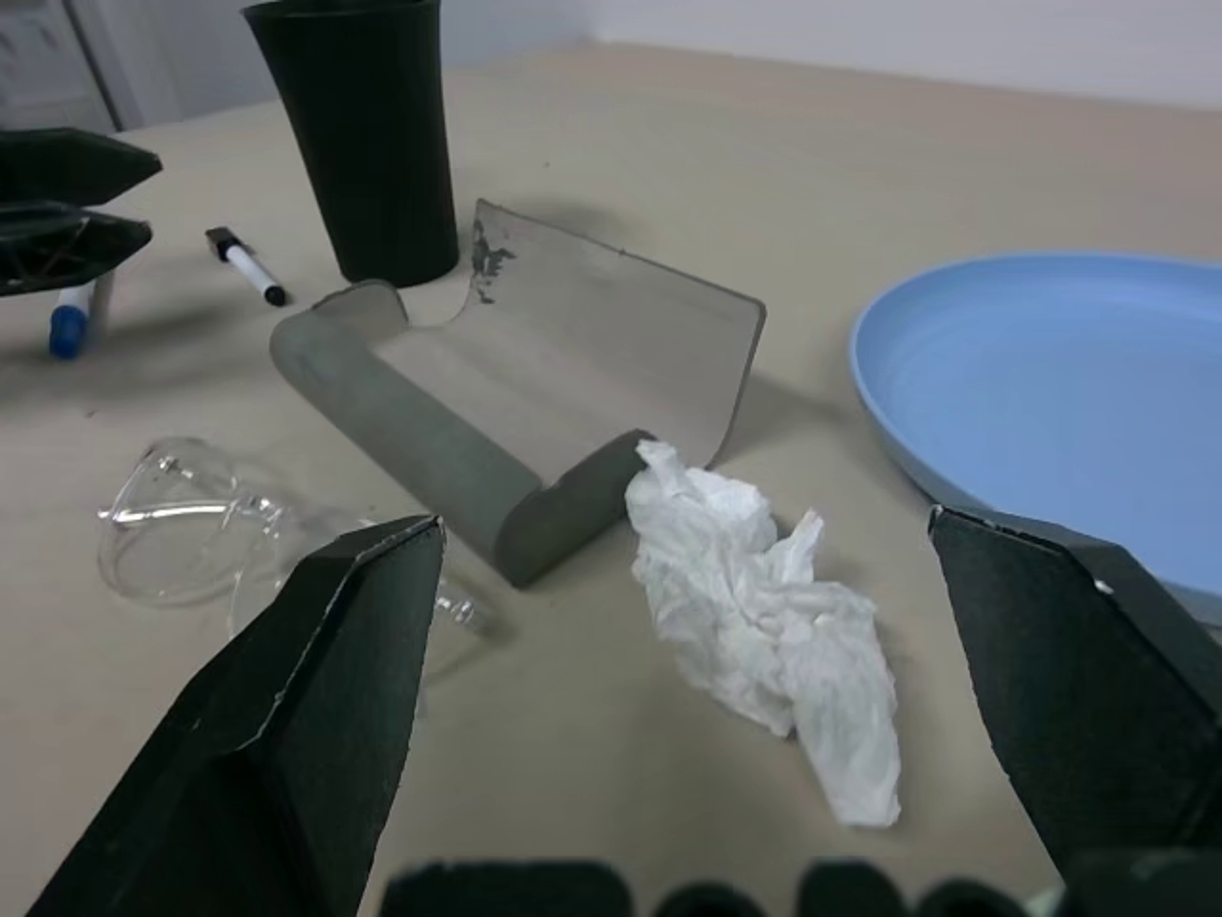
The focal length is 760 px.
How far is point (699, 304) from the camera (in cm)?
23.1
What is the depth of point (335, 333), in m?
0.25
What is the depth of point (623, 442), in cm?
19.7
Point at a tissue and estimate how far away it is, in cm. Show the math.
Location: (783, 644)
Edges: (656, 442), (891, 825)
Apparent size = √((891 - 656)² + (825 - 442)²) = 449 px
Actual size ≈ 9.8 cm
Distance = focal length · actual size / apparent size = 760 · 9.8 / 449 = 16.6 cm
